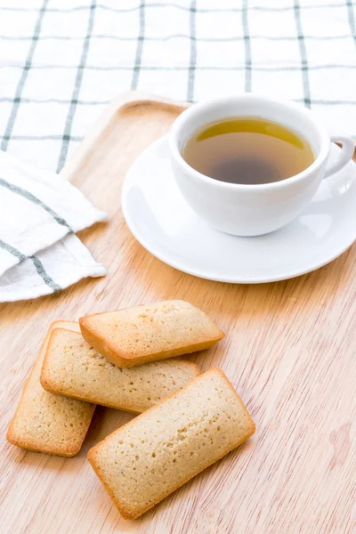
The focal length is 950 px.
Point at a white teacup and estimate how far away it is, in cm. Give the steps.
Location: (253, 197)
Edges: (174, 175), (352, 154)
Apparent size = √((352 − 174)² + (175 − 154)²) = 179 px
Actual size ≈ 10.6 cm
Depth = focal length × actual size ÷ apparent size = 950 × 10.6 ÷ 179 = 56.3 cm
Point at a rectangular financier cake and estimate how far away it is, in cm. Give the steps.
Location: (170, 443)
Edges: (106, 488), (238, 397)
Apparent size = √((238 − 106)² + (488 − 397)²) = 160 px
Actual size ≈ 8.1 cm
Depth = focal length × actual size ÷ apparent size = 950 × 8.1 ÷ 160 = 48.1 cm
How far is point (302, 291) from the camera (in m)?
0.57
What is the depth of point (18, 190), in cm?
62.8
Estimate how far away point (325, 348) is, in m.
0.54
